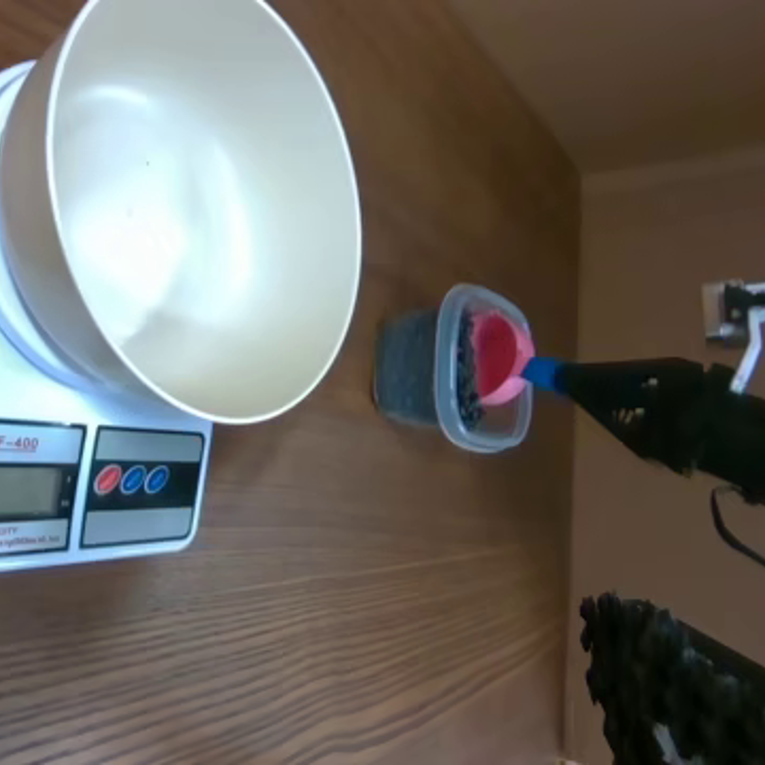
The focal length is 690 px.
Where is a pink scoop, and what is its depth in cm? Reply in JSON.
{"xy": [502, 343], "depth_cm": 52.4}
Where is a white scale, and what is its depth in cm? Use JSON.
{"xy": [49, 464], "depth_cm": 28.9}
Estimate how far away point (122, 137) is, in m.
0.288
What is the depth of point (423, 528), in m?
0.591
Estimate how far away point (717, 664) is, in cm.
7.4
